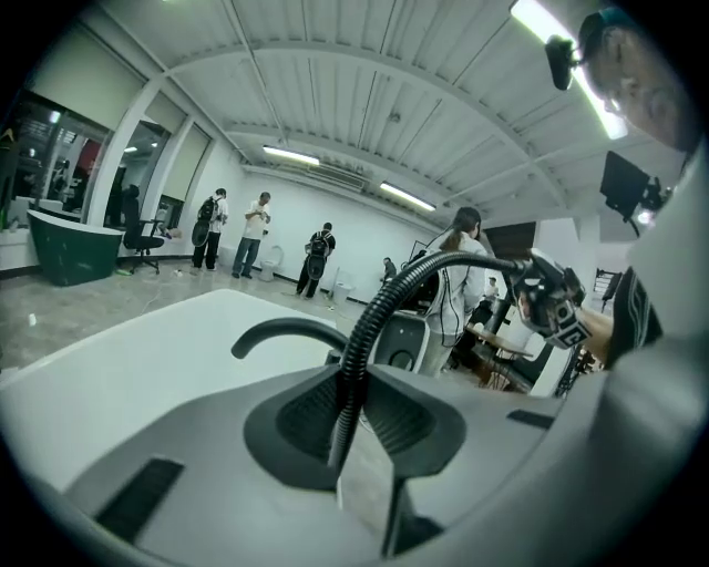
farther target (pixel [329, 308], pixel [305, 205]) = pixel [305, 205]
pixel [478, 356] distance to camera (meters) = 2.03
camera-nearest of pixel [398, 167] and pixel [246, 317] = pixel [246, 317]
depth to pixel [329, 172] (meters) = 3.07
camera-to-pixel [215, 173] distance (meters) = 2.50
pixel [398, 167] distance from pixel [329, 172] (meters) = 1.46
